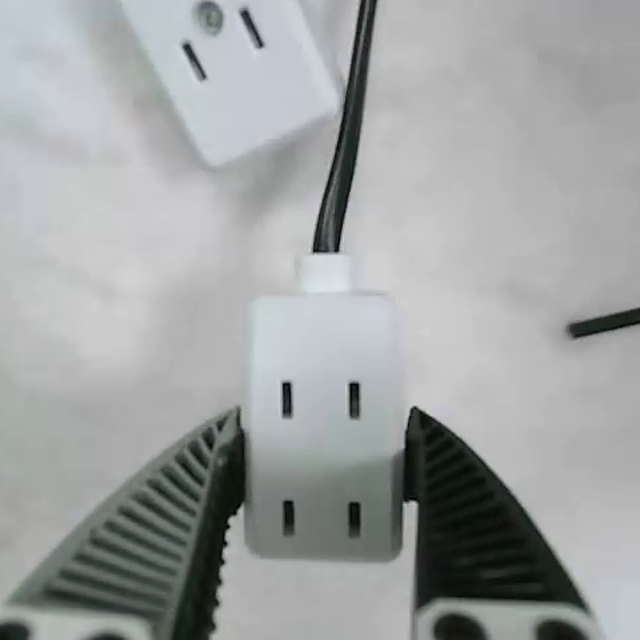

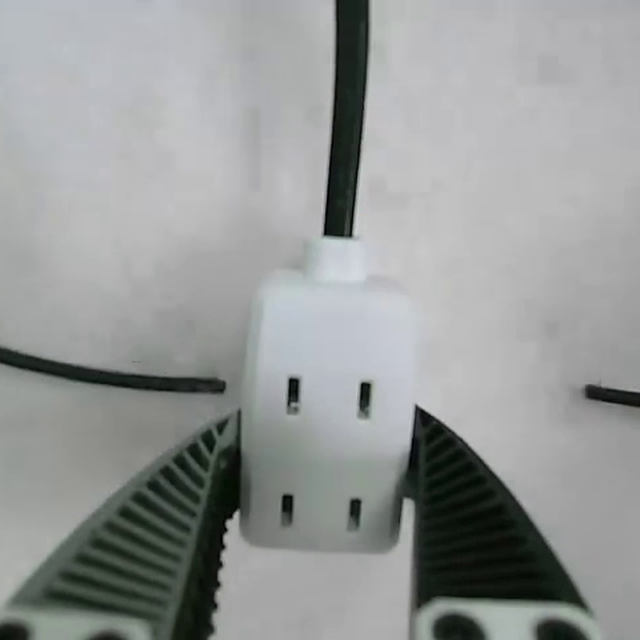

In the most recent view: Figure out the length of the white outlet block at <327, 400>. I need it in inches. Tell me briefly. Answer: I'd guess 2.2 in.
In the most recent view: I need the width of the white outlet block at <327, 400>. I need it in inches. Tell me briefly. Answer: roughly 1.2 in
